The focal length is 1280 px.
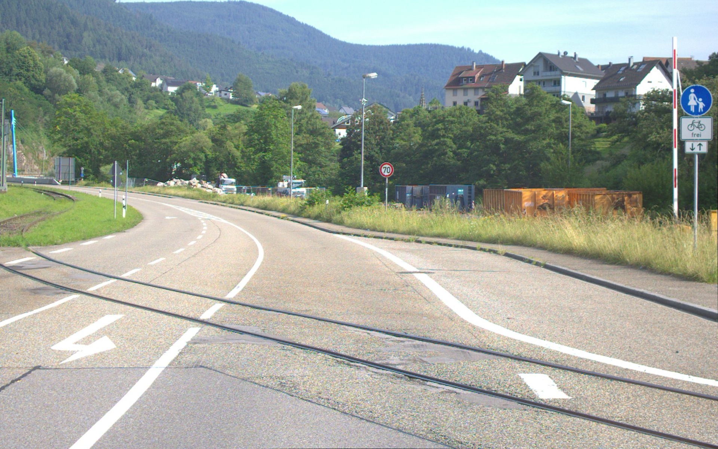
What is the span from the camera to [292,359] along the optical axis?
11.5 m

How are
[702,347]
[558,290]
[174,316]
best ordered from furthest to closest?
[558,290]
[174,316]
[702,347]

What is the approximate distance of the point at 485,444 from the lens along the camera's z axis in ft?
25.1

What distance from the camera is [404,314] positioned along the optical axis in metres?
16.1

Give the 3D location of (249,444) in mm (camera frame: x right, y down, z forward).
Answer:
(-635, 1325, 7610)

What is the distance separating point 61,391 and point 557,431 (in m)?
3.88

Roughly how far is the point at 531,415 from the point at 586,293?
37.9ft

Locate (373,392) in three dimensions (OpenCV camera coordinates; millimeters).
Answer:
(126, 1284, 9598)

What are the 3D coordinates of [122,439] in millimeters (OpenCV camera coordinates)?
(-1415, 1314, 7737)

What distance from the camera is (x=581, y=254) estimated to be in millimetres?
30541

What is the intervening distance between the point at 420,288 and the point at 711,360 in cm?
919

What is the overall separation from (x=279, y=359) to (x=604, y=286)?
1127 cm

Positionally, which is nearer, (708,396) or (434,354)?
(708,396)

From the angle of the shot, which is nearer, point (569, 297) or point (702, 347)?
point (702, 347)

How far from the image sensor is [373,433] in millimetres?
7986

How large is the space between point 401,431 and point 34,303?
11.1 meters

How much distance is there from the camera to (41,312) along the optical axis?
16.4 m

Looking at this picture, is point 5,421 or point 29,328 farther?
point 29,328

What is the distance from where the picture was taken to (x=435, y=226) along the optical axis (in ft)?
148

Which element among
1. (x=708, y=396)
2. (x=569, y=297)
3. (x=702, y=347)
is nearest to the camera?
(x=708, y=396)

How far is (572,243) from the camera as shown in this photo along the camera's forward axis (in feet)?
106

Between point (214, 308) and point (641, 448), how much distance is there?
9628mm

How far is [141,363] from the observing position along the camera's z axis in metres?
11.2
